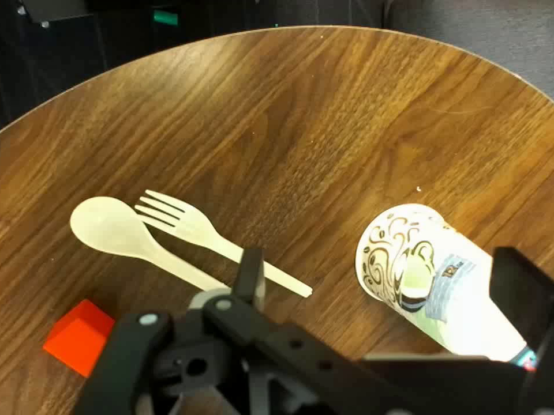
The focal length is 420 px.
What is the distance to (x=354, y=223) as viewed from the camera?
335 mm

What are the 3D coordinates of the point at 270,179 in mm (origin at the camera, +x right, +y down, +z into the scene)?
(-5, -20, 309)

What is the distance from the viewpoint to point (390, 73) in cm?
30.7

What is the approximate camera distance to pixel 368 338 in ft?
1.218

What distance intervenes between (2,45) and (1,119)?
0.518ft

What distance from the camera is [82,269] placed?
11.72 inches

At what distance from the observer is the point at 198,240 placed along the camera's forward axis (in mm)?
307

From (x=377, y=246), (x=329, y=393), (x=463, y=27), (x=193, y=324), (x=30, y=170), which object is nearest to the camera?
(x=329, y=393)

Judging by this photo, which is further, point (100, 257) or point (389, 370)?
point (100, 257)

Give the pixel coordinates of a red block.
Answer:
[78,338]

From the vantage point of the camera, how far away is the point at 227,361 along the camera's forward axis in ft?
0.377

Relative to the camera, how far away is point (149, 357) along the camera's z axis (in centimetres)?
9.8

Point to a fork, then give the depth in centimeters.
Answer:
[190, 225], 30.3 centimeters

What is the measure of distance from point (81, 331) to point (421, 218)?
0.249 metres

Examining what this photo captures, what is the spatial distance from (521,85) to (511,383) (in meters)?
0.318

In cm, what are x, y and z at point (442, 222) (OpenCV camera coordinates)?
(12.7, 1.2, 31.7)

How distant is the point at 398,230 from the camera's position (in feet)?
1.026

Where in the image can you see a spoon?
(111, 225)

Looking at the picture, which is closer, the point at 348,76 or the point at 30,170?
the point at 30,170

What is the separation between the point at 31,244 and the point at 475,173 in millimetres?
336
